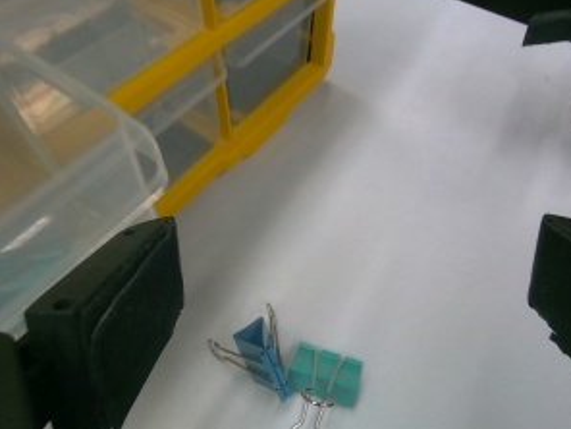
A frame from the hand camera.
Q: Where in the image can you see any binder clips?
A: (296, 366)
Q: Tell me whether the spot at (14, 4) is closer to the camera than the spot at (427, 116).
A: Yes.
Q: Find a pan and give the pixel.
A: No pan visible.
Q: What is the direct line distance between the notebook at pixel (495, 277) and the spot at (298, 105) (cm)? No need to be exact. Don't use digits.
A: Can't see any notebook.
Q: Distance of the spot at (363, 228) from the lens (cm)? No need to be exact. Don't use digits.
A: Thirty-two centimetres.
